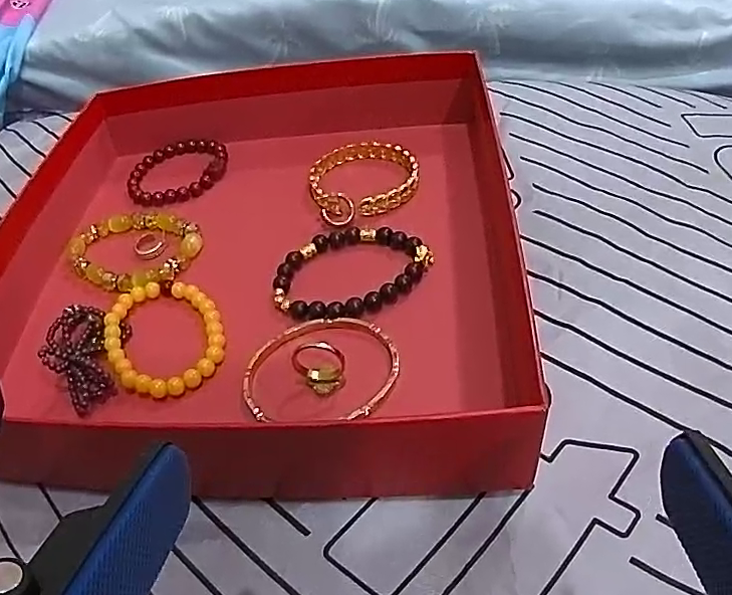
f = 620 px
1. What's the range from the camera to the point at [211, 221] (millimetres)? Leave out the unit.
324
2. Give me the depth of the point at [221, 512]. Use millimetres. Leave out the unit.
208
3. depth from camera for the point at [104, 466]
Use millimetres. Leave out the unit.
198
